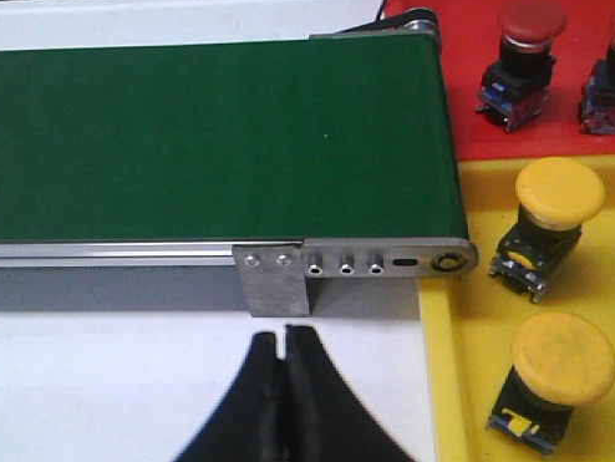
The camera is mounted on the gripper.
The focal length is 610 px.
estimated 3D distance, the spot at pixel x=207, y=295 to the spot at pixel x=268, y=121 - 10.7 cm
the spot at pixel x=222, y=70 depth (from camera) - 36.1 cm
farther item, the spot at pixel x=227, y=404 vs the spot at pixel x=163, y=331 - the spot at pixel x=163, y=331
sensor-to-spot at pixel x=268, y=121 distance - 33.6 cm
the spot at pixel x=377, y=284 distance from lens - 35.5 cm
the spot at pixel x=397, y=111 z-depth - 33.5 cm
